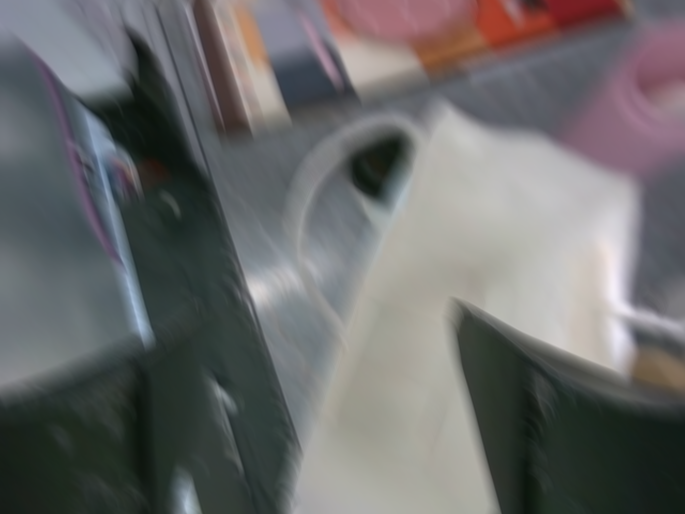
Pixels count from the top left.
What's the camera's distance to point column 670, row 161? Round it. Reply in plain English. 39 centimetres.
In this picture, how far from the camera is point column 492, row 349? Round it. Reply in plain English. The camera is 11 centimetres from point column 492, row 349.
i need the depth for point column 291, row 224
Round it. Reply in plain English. Around 50 centimetres.
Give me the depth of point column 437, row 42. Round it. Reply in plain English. Roughly 55 centimetres from the viewpoint.
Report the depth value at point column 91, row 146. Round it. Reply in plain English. About 54 centimetres.
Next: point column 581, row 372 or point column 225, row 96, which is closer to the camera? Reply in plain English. Point column 581, row 372 is in front.
